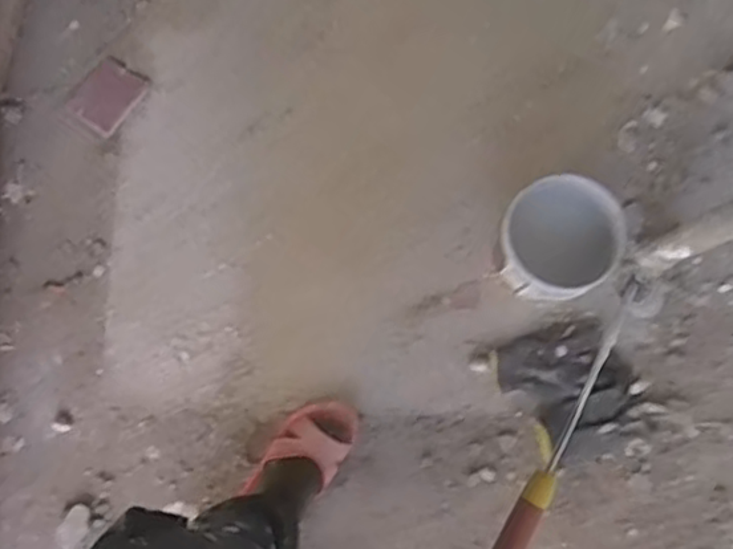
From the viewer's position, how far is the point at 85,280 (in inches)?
54.28

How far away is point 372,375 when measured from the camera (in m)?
1.341

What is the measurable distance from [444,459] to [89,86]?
931 millimetres

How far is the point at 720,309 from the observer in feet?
4.450

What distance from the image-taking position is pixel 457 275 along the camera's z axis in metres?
1.376

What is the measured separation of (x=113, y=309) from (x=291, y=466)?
420mm

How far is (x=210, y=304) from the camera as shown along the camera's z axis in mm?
1381

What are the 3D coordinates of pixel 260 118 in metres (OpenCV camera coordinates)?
(-0.194, -0.287, 1.443)

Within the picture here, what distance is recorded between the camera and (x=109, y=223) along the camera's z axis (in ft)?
4.580

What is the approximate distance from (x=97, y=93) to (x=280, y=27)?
0.360 metres

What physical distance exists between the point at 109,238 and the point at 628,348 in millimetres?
921

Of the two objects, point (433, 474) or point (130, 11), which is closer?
point (433, 474)

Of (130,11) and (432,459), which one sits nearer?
(432,459)

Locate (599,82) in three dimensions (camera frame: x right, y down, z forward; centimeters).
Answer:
(42.6, -35.1, 143.3)

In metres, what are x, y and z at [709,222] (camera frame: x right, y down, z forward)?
(0.477, -0.073, 1.088)

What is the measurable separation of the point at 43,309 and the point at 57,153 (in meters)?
0.287

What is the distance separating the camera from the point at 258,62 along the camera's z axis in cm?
145.6

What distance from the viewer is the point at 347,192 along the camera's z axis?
55.29 inches

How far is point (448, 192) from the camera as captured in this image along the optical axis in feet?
4.610

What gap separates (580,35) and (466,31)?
0.691 ft
